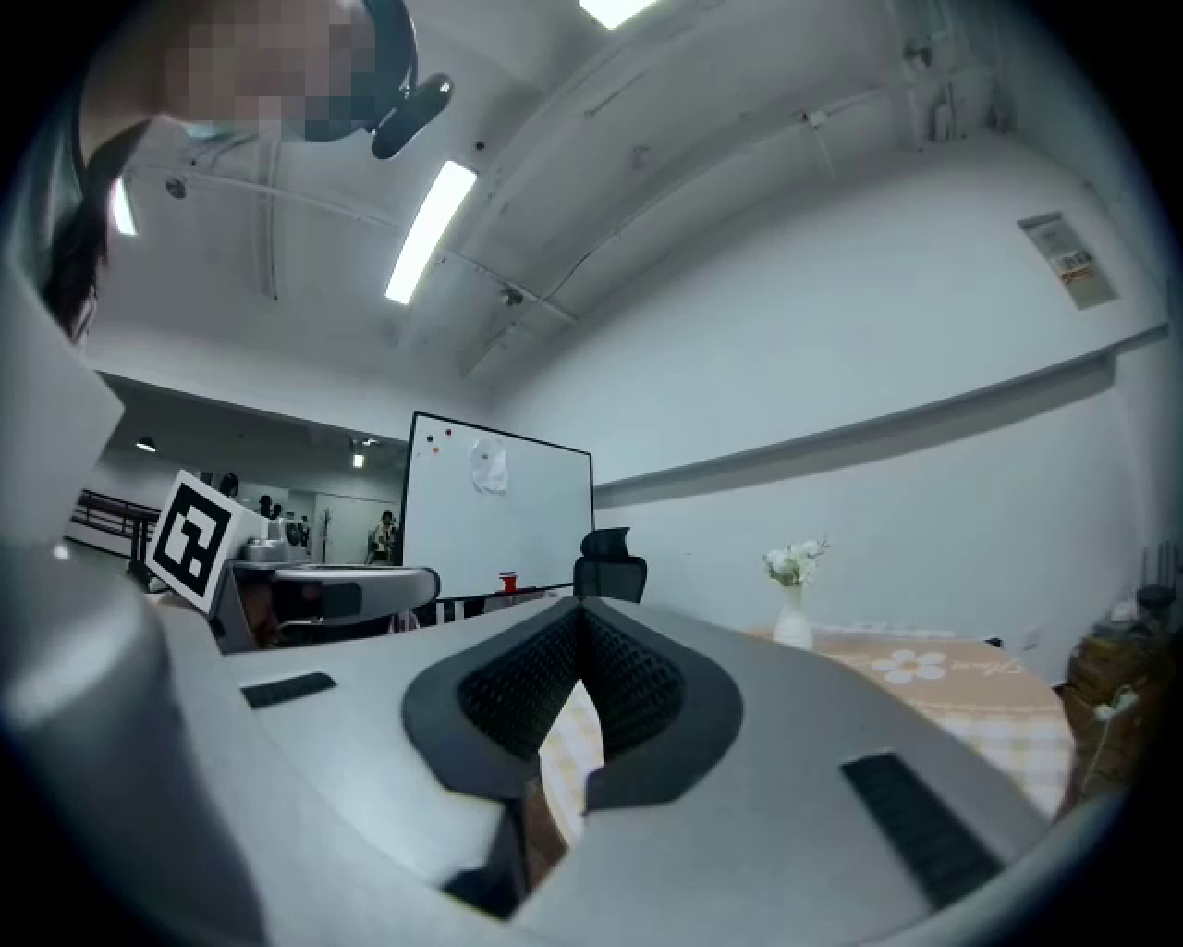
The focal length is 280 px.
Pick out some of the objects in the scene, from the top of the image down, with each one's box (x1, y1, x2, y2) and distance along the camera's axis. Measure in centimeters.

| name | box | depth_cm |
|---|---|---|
| whiteboard | [401, 412, 593, 599] | 156.0 |
| white paper sheet | [470, 437, 508, 496] | 146.1 |
| black office chair | [573, 527, 647, 603] | 138.4 |
| white flower vase | [774, 586, 813, 651] | 53.7 |

